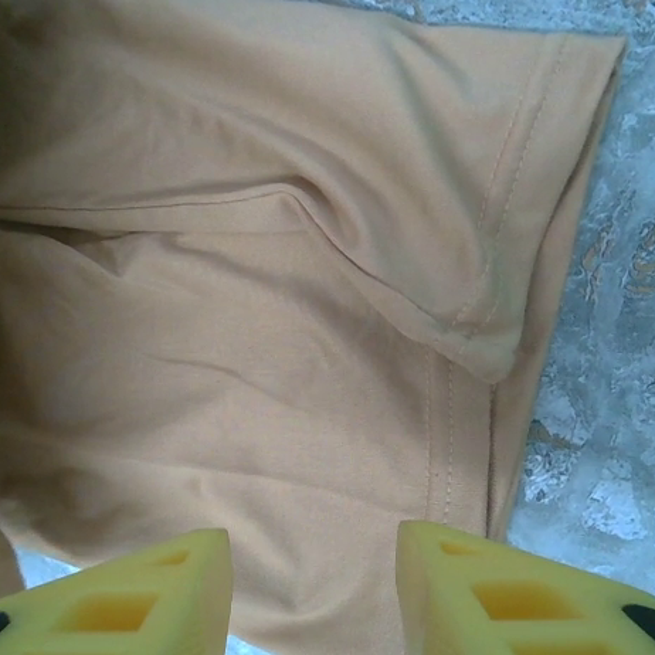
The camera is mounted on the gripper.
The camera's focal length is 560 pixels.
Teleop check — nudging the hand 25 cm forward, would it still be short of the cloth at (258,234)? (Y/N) N.
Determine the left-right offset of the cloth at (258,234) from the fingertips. Left 1.6 cm.
